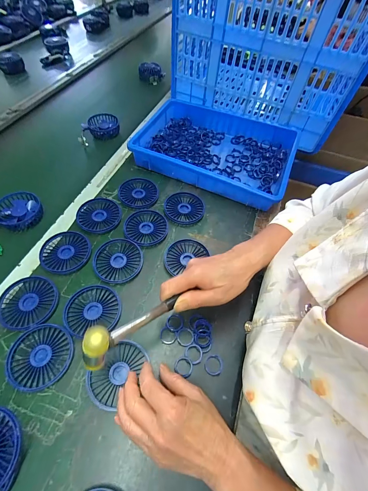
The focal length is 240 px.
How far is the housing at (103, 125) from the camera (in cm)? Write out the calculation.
Endpoints: (82, 126), (119, 126)
Physical span ≈ 10.9 cm
Span in pixels = 119 - 82 = 37 px
Depth = focal length * physical span / span in pixels = 240 * 10.9 / 37 = 70.7 cm
